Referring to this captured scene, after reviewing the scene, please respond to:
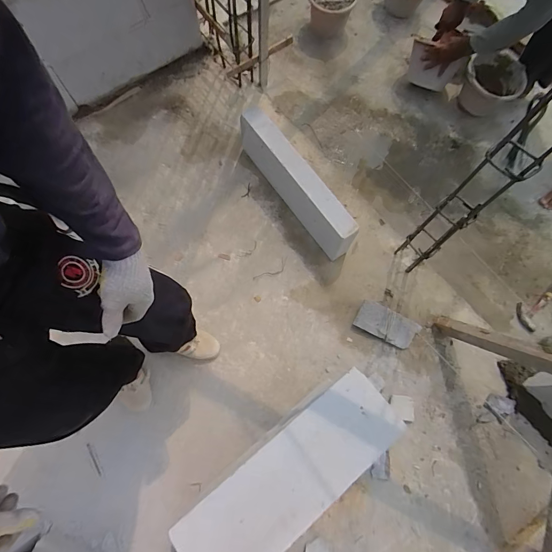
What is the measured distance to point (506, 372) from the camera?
1.09m

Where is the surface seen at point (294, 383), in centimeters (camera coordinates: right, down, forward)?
(6.0, 34.7, 109.2)

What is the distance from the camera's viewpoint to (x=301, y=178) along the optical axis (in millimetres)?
1106

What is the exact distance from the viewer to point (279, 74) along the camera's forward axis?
58.56 inches

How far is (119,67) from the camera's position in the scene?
1360 mm

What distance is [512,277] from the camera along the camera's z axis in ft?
4.04

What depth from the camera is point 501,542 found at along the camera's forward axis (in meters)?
0.96

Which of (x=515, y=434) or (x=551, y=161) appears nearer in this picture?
(x=515, y=434)

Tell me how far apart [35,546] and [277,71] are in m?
1.80

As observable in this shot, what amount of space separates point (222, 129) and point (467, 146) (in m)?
1.00

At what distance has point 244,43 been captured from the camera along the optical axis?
1.35 meters

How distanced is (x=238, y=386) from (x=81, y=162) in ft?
2.84

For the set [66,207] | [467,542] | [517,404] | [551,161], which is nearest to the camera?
[66,207]

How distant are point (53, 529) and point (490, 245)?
163.6cm

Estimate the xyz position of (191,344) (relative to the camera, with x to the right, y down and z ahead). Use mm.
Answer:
(-263, 212, 1059)

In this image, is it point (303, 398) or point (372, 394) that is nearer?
point (372, 394)

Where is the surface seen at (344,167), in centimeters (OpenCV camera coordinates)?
(26.8, -42.4, 130.8)

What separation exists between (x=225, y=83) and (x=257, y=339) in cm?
109.9

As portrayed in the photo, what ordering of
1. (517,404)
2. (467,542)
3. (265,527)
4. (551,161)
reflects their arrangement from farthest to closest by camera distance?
1. (551,161)
2. (517,404)
3. (467,542)
4. (265,527)

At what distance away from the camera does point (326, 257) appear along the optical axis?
122.1cm

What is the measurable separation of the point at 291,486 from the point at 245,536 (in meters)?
0.14

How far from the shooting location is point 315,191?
1.08m

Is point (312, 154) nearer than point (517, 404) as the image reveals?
No
